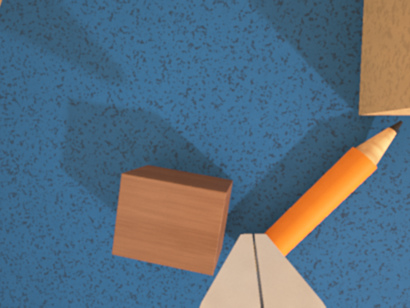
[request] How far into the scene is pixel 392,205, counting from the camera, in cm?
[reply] The depth is 16 centimetres.
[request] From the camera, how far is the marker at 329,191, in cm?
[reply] It's roughly 15 centimetres from the lens.
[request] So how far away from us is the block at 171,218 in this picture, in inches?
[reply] It's 6 inches away.
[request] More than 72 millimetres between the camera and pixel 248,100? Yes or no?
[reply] yes
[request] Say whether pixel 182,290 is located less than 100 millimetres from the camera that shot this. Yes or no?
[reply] no
